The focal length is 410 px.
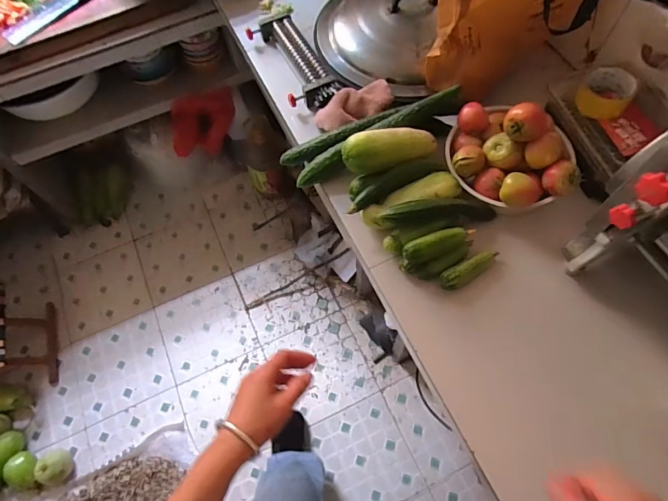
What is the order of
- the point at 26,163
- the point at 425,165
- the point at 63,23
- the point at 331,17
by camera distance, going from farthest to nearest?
the point at 26,163
the point at 63,23
the point at 331,17
the point at 425,165

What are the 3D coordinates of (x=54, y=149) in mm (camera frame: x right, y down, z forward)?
(-967, -350, 1435)

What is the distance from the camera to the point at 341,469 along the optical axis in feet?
4.119

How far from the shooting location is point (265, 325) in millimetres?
1454

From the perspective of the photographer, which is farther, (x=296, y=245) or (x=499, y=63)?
(x=296, y=245)

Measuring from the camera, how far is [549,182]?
0.678 metres

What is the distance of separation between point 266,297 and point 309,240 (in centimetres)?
25.8

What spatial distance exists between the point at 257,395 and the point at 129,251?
1.385 meters

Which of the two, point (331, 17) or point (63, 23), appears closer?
point (331, 17)

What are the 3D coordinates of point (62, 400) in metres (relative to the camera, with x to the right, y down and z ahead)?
(-0.895, 0.493, 1.363)

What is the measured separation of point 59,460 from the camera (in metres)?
1.220

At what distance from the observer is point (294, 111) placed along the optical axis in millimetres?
865

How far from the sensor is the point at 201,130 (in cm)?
149.2

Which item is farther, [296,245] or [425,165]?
[296,245]

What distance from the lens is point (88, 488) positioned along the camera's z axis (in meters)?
1.223

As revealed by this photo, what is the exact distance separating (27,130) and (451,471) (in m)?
1.691

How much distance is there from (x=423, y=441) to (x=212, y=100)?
1.324 meters

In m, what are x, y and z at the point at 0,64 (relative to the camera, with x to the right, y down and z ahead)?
(-0.845, -0.472, 1.048)

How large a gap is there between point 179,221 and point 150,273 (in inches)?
9.24

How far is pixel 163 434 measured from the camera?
129.7cm

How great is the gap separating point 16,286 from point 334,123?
1439mm

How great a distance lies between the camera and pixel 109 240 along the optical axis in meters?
1.647

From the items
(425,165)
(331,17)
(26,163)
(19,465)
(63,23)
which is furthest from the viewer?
(26,163)
